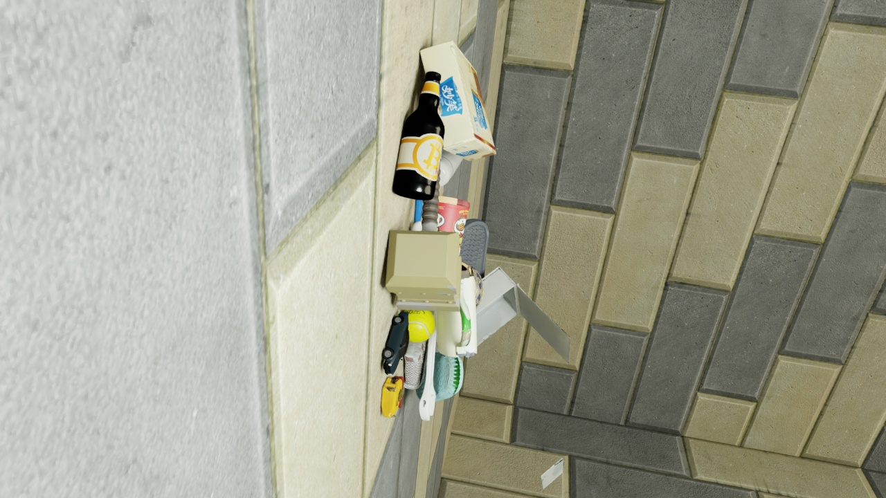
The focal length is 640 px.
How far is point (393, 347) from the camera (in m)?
1.036
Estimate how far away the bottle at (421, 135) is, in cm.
90.5
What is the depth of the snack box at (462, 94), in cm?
102.6
